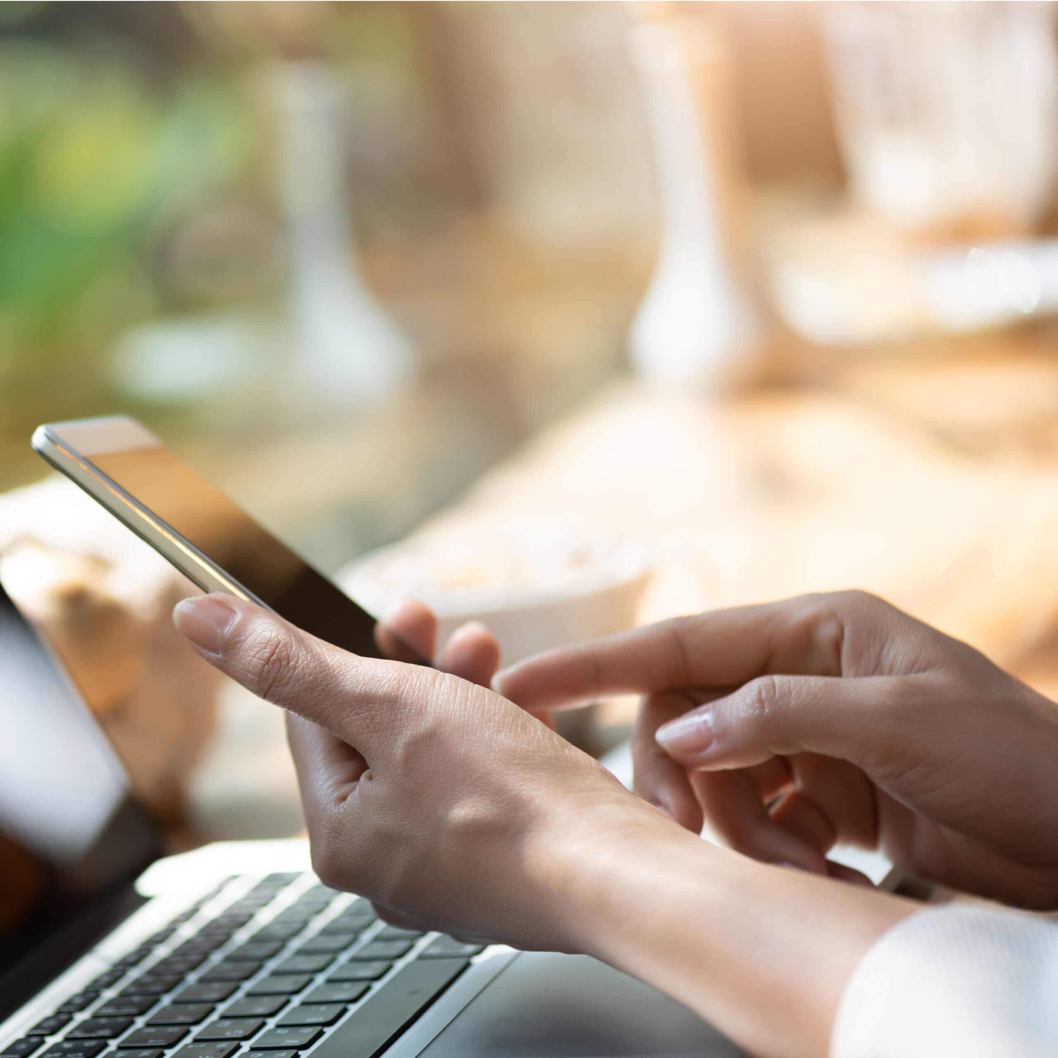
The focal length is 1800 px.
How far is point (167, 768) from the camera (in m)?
0.581
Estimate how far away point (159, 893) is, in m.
0.502
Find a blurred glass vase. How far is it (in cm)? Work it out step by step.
Location: (689, 213)
Endpoints: (679, 19), (695, 381)
Span in pixels = √((695 − 679)² + (381 − 19)²) = 362 px
Real span ≈ 22.4 cm
Distance from the camera = focal length × real span / span in pixels = 1800 × 22.4 / 362 = 111.4 cm
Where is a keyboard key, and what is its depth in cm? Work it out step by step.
Location: (287, 1039)
Endpoints: (254, 1042), (322, 1034)
Span in pixels = √((322 − 254)² + (1042 − 1034)²) = 68 px
Real span ≈ 1.6 cm
Distance from the camera = focal length × real span / span in pixels = 1800 × 1.6 / 68 = 42.4 cm
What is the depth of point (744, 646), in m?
0.488
